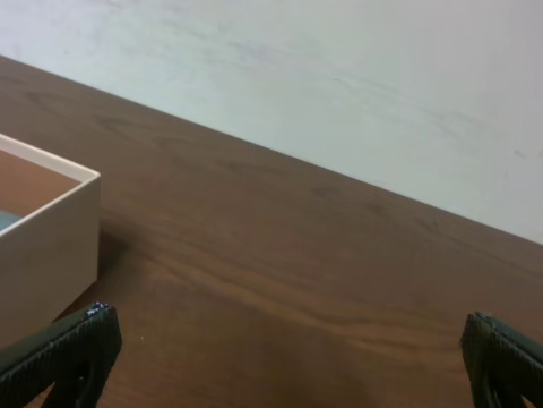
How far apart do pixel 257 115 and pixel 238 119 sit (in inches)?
1.35

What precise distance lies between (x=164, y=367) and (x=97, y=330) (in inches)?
7.39

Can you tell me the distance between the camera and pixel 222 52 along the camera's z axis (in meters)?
0.563

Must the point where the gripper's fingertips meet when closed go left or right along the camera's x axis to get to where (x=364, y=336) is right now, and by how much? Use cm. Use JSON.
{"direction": "right", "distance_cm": 8.1}

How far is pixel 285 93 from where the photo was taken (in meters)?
0.572

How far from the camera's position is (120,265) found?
323 millimetres

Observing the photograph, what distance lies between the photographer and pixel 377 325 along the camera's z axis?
0.343 m

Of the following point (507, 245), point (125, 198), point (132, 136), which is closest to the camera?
point (125, 198)

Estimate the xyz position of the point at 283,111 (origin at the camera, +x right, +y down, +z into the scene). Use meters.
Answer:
(0.020, -0.147, 0.586)

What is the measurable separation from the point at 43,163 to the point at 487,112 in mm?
553

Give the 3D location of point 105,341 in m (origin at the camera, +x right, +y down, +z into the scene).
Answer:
(-0.042, 0.035, 0.095)

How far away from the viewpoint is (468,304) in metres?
0.410

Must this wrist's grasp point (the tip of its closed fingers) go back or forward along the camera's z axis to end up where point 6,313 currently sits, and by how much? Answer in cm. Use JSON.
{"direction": "forward", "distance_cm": 11.8}

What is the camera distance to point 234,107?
23.59 inches

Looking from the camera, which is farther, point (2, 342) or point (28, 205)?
point (28, 205)

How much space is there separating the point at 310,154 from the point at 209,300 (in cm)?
35.5

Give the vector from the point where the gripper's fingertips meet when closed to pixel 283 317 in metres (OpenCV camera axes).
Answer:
(0.007, 0.065, 0.228)

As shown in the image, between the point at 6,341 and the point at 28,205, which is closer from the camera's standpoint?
the point at 6,341

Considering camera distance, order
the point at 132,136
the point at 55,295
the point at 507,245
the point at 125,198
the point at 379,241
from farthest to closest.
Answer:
the point at 507,245 > the point at 132,136 > the point at 379,241 > the point at 125,198 > the point at 55,295

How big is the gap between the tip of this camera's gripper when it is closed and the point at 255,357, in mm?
205

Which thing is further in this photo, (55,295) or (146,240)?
(146,240)

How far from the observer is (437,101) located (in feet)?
1.737

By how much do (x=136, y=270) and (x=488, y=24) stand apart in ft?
1.724

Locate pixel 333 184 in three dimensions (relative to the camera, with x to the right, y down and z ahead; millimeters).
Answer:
(97, -31, 571)

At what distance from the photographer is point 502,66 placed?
0.491 meters

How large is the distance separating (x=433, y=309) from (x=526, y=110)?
34.0cm

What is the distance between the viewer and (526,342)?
0.072 meters
